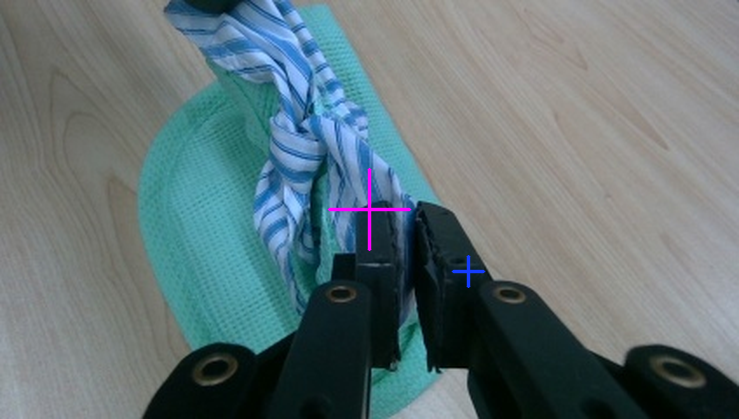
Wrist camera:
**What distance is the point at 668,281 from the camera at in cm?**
19.7

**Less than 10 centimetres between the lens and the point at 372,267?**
yes

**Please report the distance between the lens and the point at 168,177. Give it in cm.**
17.6

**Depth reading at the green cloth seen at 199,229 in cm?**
16.8

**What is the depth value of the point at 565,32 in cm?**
26.4

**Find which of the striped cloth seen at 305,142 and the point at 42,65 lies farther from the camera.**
point at 42,65

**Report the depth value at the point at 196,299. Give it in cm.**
15.6

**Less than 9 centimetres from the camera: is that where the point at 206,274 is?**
no

